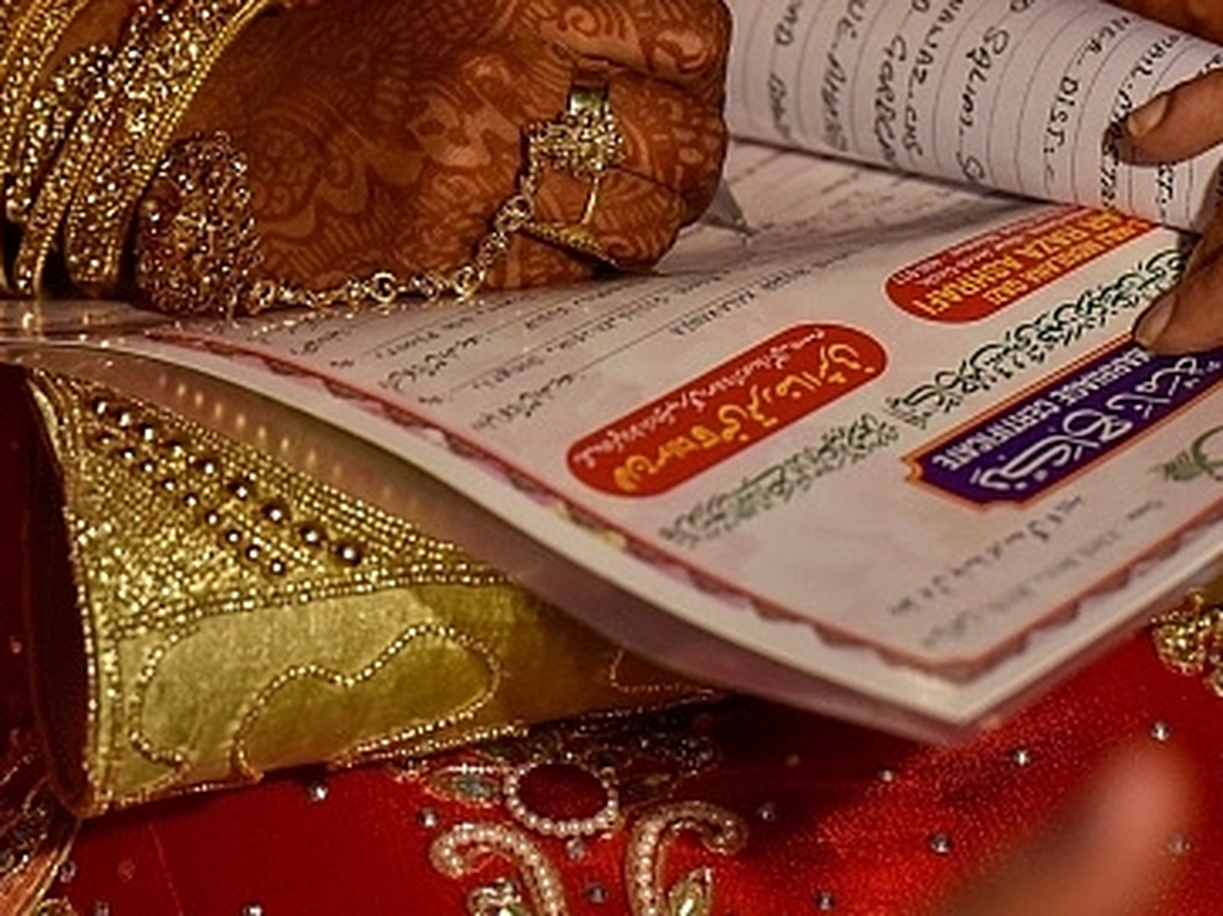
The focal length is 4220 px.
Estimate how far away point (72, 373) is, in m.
0.759
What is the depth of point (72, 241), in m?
0.831
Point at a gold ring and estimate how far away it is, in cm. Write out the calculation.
Pixel: (576, 157)
Opposite edges: (569, 251), (582, 82)
Size in pixels = sqrt((582 - 569)**2 + (251 - 82)**2) = 169 px
Physical size ~ 3.2 cm
Distance from the camera = focal length * physical size / size in pixels = 4220 * 3.2 / 169 = 79.9 cm
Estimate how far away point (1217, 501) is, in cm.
72.4
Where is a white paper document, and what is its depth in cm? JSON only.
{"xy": [822, 346], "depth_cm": 77.2}
